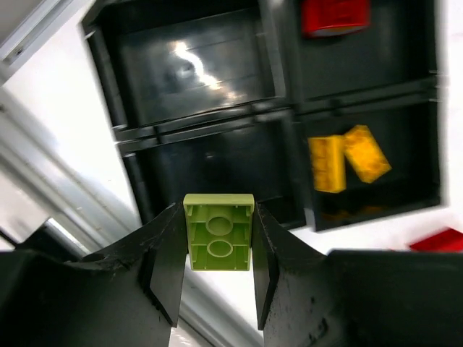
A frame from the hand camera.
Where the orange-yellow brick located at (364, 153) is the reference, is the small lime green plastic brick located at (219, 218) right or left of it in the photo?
left
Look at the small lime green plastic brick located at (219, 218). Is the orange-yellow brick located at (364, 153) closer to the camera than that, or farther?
farther
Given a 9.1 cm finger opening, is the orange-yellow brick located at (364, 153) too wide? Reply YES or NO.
NO
